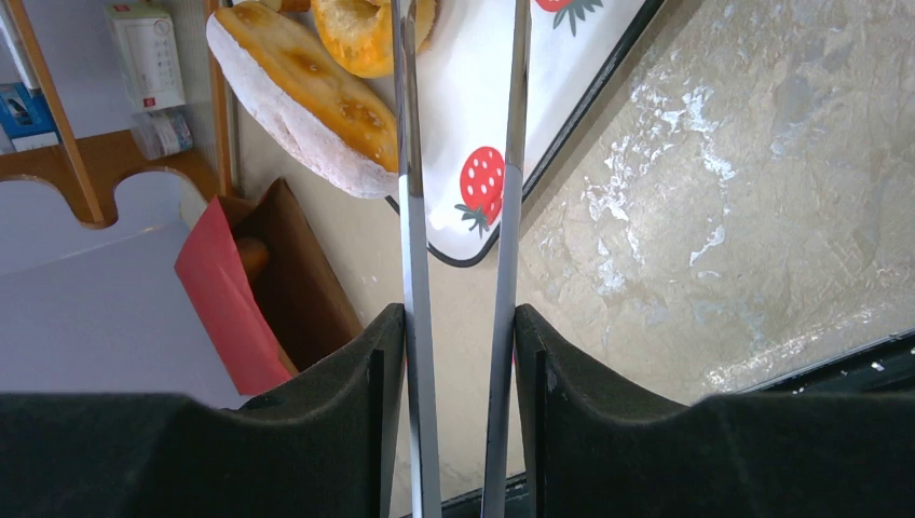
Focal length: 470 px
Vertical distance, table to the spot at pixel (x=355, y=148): 5.7 centimetres
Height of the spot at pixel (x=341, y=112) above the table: 4.9 centimetres
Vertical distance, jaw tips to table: 13.4 centimetres
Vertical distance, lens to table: 21.9 centimetres
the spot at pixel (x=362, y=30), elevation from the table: 3.9 centimetres
